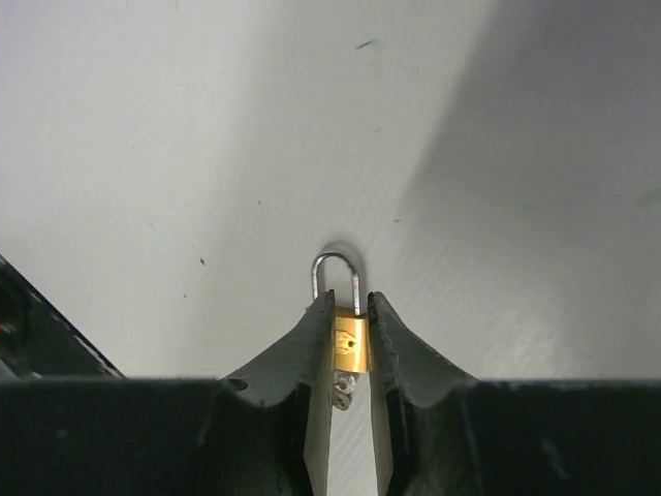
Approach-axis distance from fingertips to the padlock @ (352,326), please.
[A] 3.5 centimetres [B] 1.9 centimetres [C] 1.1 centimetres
A
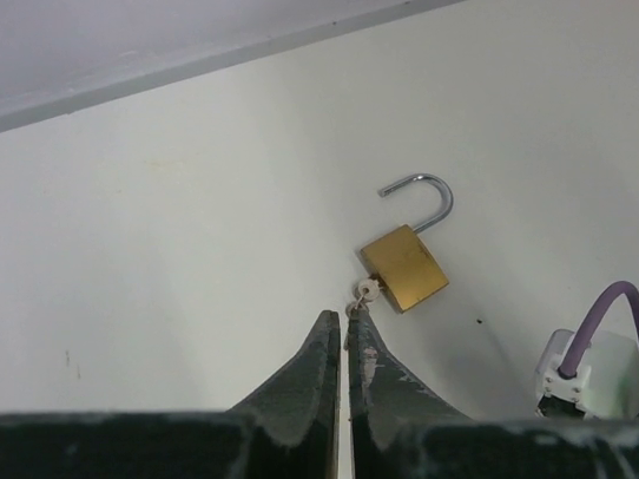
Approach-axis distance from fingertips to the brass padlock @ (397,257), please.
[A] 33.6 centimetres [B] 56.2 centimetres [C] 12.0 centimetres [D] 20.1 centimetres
D
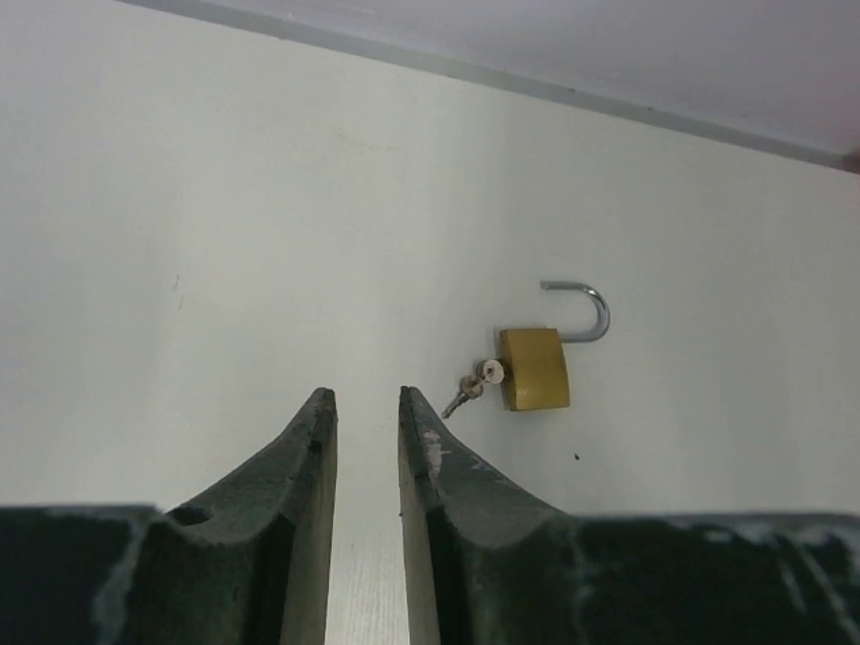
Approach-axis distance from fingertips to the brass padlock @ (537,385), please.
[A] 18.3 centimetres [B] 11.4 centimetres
A
